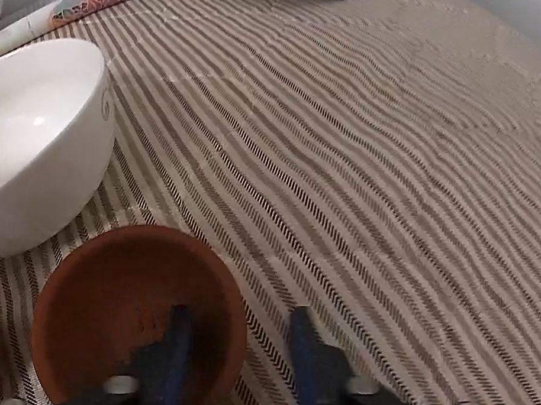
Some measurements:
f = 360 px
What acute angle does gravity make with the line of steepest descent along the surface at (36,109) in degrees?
37
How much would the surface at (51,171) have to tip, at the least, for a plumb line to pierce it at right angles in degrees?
83
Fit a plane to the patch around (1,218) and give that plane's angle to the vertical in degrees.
10
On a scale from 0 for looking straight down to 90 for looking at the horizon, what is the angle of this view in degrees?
37
